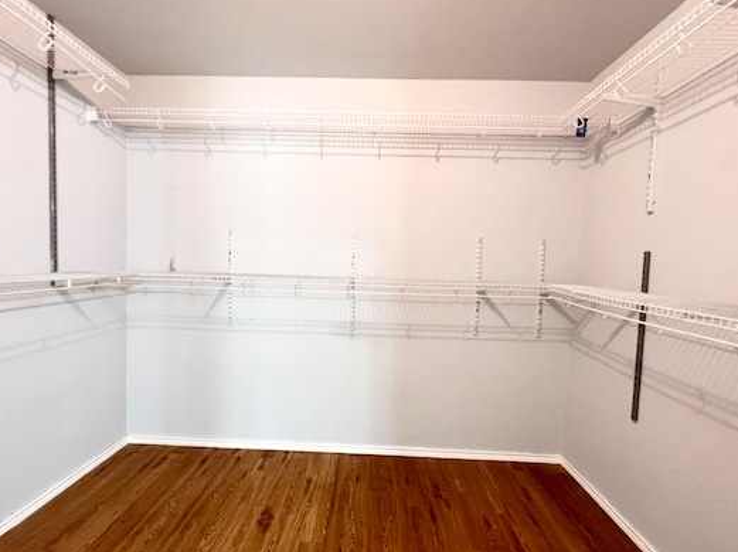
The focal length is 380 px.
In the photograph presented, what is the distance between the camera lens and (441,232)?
2.30 meters

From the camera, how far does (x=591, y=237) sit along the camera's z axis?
7.18 feet

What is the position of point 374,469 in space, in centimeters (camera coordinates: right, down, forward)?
(3, 112, 218)

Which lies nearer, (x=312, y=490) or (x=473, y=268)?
(x=312, y=490)

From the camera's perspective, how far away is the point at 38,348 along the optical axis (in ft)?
5.66

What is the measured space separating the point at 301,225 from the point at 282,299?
468mm

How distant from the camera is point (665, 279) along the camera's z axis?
1.60 metres

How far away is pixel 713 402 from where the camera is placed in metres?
1.34

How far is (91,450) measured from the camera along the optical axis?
2.07 metres

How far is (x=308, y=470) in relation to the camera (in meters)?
2.13

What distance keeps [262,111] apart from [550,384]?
2.34m

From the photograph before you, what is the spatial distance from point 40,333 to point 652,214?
2825 millimetres

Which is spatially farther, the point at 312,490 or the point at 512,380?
the point at 512,380

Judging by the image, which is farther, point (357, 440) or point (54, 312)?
point (357, 440)

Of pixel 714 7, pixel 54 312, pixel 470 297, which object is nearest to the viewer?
pixel 714 7

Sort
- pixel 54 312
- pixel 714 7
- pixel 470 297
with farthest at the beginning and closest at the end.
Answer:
pixel 470 297
pixel 54 312
pixel 714 7

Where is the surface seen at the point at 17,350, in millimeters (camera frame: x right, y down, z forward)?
(-1529, 325, 1618)

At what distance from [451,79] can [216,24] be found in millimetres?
1288

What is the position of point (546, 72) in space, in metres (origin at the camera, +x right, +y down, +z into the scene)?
(0.99, -1.14, 2.18)

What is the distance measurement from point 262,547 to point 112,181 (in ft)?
6.87

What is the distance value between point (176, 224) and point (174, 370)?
3.00ft

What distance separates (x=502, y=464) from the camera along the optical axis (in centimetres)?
228

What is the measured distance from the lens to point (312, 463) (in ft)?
7.26
